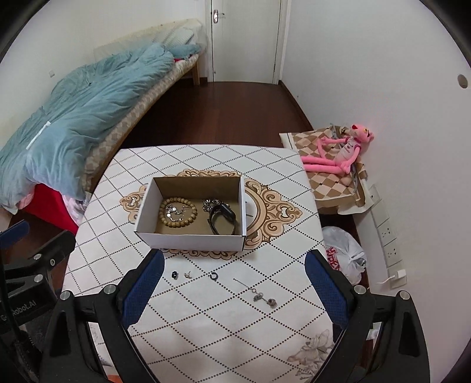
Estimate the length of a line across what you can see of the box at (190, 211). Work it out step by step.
Real size ≈ 13.6 cm
Edge pixels: (190, 176), (190, 249)
Size in pixels = 249 - 176 = 73 px
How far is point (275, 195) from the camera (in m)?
0.40
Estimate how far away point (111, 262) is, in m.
0.29
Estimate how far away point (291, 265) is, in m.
0.31
